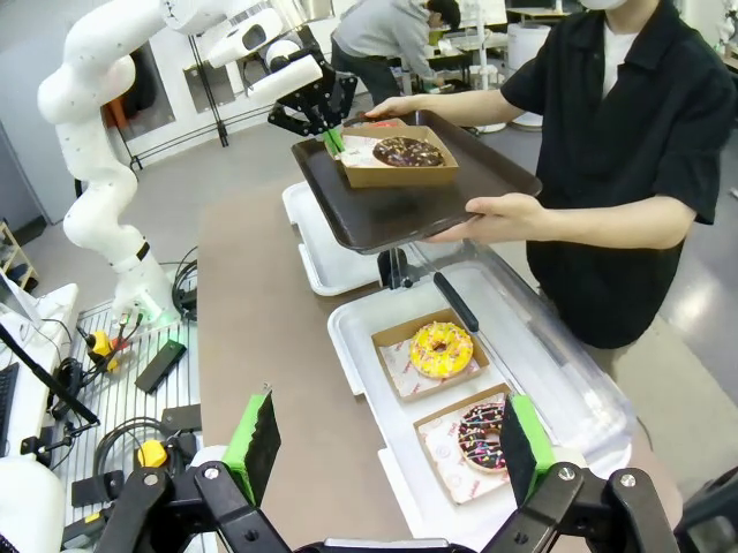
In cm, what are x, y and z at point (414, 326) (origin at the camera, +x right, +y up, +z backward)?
(7.1, -6.6, -65.9)

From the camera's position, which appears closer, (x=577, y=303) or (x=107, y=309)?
(x=577, y=303)

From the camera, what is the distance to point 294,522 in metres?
0.481

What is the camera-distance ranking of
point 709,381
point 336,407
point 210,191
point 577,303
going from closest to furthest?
1. point 336,407
2. point 577,303
3. point 709,381
4. point 210,191

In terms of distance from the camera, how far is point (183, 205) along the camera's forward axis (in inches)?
118.91

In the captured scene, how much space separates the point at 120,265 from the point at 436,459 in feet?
2.833

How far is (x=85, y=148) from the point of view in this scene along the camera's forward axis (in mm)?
722

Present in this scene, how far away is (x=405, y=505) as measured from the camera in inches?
18.00

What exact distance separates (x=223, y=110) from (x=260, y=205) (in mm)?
3428

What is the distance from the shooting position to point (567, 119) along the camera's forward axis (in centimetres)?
56.8

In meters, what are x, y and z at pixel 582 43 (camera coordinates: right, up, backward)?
(0.322, 0.365, -0.497)

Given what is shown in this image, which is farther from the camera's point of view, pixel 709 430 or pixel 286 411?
pixel 709 430

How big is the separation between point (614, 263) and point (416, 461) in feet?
1.386

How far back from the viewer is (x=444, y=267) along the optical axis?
2.454 ft

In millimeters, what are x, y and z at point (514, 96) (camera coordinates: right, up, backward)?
(320, 416, -817)

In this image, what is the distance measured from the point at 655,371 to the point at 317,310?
1.476 meters

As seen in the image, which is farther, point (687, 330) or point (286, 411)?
point (687, 330)

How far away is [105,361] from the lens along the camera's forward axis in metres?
0.876

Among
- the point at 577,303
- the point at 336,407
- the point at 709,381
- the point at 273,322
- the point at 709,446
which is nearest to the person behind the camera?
the point at 336,407

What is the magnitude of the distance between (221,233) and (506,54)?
9.906 feet

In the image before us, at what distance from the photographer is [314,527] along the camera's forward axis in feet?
1.551

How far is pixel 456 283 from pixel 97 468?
82.6 centimetres

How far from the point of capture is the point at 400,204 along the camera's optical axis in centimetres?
53.5
